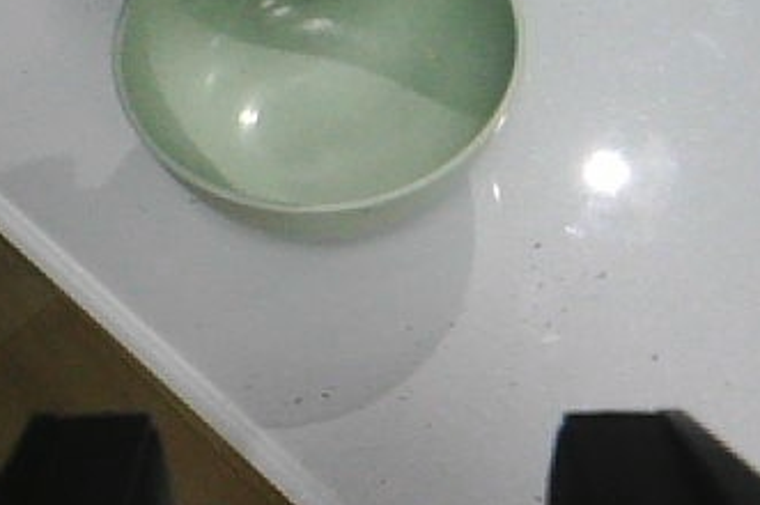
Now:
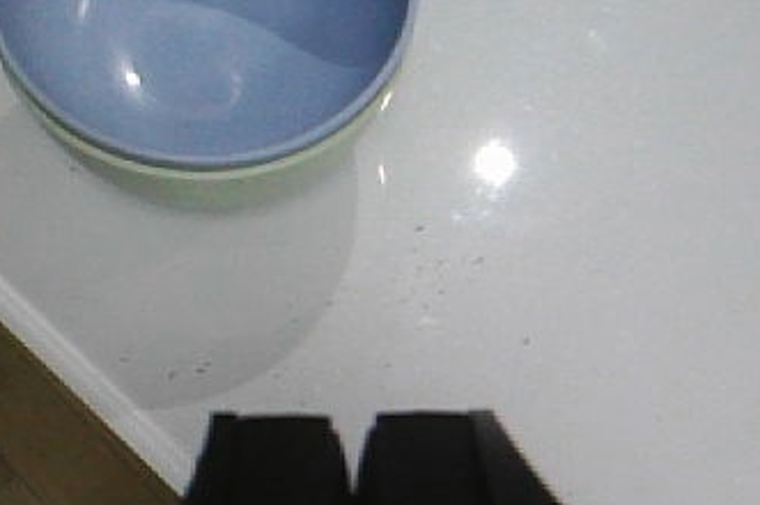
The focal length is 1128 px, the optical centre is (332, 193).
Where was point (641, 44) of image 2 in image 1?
[759, 47]
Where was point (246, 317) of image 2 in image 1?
[368, 341]
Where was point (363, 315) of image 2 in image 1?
[485, 335]
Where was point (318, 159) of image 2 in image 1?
[433, 182]
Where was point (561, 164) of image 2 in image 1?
[681, 173]
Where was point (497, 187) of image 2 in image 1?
[615, 199]
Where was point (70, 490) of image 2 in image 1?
out of view
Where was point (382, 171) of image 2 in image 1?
[496, 189]
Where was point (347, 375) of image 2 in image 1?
[472, 395]
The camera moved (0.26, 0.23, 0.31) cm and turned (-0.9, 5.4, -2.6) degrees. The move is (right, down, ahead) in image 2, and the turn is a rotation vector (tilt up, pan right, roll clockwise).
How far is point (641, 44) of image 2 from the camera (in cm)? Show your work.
Same point in image 1: (759, 47)
Lens distortion: small
Without the rotation = (759, 47) rotated by (0.9, -5.4, 2.6) degrees = (648, 50)
Disparity in x = 648 - 641 = 7 px, too small to triangulate
Depth by eye ~ 44.0 cm
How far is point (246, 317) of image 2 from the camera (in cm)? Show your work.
Same point in image 1: (368, 341)
Lens distortion: small
Without the rotation = (368, 341) rotated by (0.9, -5.4, 2.6) degrees = (255, 322)
Disparity in x = 255 - 246 = 9 px, too small to triangulate
Depth by eye ~ 37.1 cm
